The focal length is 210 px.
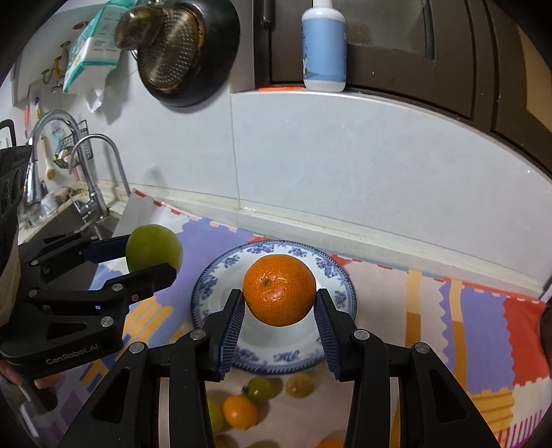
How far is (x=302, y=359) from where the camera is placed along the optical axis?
0.201m

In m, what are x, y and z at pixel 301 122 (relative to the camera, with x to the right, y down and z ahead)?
(0.030, -0.153, 0.253)

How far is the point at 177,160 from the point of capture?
1.233 feet

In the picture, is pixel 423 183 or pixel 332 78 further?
pixel 423 183

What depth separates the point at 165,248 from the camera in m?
0.135

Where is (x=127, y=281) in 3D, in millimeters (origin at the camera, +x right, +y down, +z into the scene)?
(-90, 26, 101)

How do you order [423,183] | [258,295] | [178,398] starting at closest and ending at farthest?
[178,398] → [258,295] → [423,183]

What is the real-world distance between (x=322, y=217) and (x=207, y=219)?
0.229m

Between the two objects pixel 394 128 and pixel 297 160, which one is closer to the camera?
pixel 394 128

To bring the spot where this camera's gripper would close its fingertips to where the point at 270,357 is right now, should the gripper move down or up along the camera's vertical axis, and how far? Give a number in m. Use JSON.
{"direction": "down", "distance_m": 0.095}

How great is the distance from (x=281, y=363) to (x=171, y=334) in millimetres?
144

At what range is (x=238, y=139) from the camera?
0.995ft

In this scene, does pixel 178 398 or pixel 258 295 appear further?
pixel 258 295

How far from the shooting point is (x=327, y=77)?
20.9 centimetres

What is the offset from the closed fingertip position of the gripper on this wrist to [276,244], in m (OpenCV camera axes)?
(-0.006, -0.024, 0.222)

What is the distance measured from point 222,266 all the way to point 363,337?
0.274m

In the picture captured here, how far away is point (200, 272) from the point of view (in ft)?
1.038

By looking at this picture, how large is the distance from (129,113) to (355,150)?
0.496 meters

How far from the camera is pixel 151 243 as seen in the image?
0.130 m

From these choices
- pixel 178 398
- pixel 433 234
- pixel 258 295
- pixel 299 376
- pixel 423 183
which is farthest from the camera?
pixel 433 234

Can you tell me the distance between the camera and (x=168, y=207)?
1.379 feet

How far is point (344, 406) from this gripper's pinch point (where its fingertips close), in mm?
158

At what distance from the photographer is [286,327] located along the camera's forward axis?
0.243 m

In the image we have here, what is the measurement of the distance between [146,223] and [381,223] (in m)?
0.454

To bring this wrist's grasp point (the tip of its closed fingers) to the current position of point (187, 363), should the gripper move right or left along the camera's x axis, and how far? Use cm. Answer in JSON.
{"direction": "left", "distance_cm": 3.0}

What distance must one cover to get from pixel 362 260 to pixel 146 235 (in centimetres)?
30.2

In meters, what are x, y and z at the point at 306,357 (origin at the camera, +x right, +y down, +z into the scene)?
(0.029, 0.131, 0.202)
